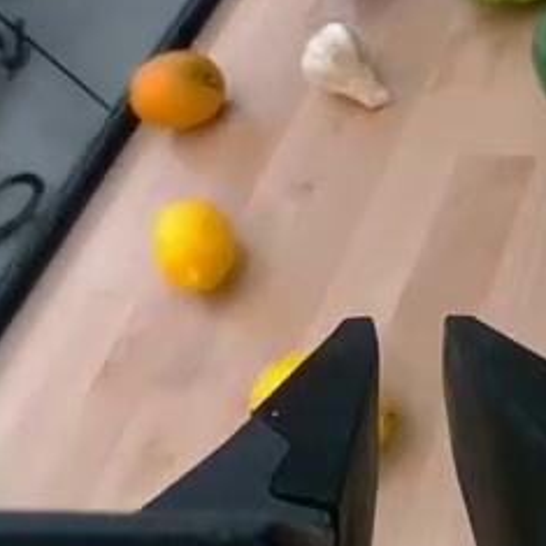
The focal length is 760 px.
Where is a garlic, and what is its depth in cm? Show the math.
Pixel: (335, 56)
Opposite edges: (318, 32), (356, 101)
Span in the image = √((356 - 318)² + (101 - 32)²) = 79 px
True span ≈ 5.3 cm
Distance = focal length · true span / span in the image = 760 · 5.3 / 79 = 51.0 cm
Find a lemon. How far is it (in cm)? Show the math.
Pixel: (196, 252)
Opposite edges: (195, 200), (195, 289)
Span in the image = 289 - 200 = 89 px
True span ≈ 5.5 cm
Distance = focal length · true span / span in the image = 760 · 5.5 / 89 = 47.0 cm
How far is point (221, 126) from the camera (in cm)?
57.8
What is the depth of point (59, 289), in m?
0.552
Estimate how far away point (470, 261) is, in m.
0.404
